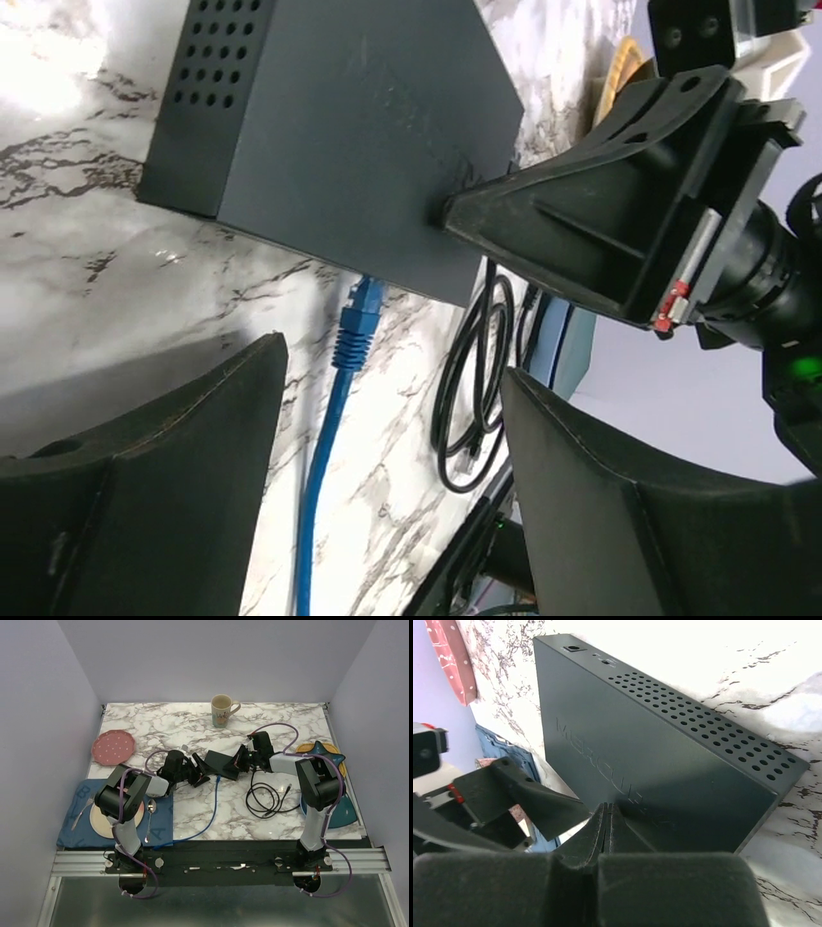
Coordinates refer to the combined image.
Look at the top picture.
The nearer to the camera, of pixel (x=234, y=97) and the blue plug at (x=358, y=313), is pixel (x=234, y=97).
Given pixel (x=407, y=432) and pixel (x=358, y=269), the farther one from the lens is pixel (x=407, y=432).
Looking through the camera, pixel (x=139, y=44) is about 10.0 cm away.
